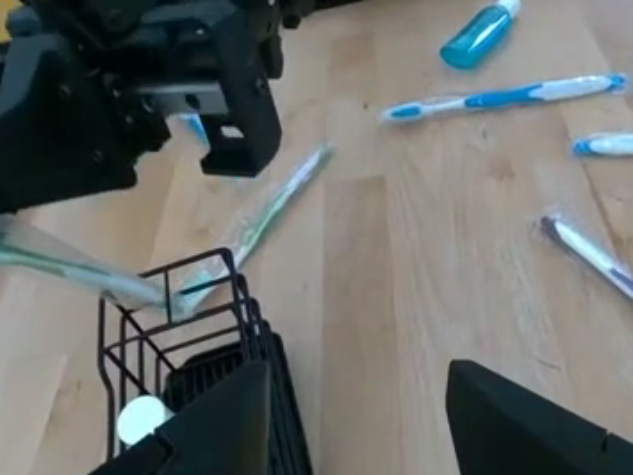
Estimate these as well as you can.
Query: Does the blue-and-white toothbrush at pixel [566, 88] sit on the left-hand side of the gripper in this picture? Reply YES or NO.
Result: NO
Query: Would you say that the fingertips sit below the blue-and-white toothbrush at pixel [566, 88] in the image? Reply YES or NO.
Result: YES.
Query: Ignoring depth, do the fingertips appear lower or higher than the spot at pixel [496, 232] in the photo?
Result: Lower.
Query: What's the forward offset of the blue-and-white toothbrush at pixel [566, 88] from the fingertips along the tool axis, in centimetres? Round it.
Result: 38 centimetres.
